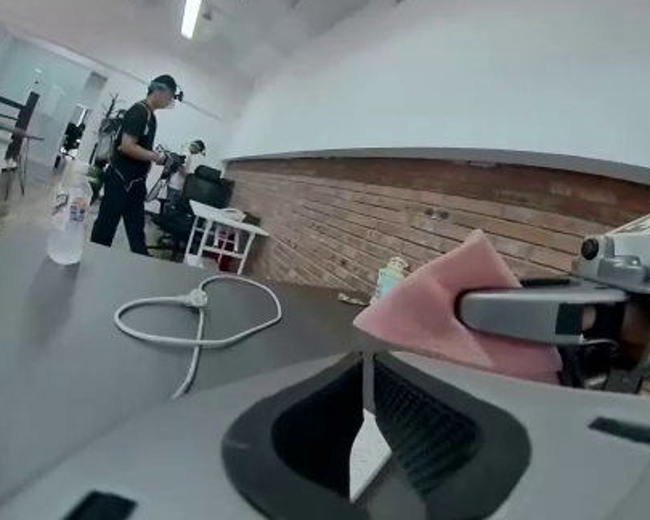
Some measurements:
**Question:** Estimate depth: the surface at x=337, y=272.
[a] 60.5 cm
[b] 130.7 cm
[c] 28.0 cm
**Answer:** [b]

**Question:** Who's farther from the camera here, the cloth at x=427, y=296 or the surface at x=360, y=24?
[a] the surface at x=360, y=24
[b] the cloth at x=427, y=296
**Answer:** [a]

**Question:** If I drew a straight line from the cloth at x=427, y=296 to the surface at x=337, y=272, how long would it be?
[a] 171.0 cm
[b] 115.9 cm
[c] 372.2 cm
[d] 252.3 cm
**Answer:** [b]

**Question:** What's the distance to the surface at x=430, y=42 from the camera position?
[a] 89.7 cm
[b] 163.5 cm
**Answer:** [a]

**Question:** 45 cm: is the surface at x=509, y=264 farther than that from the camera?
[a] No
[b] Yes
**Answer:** [b]

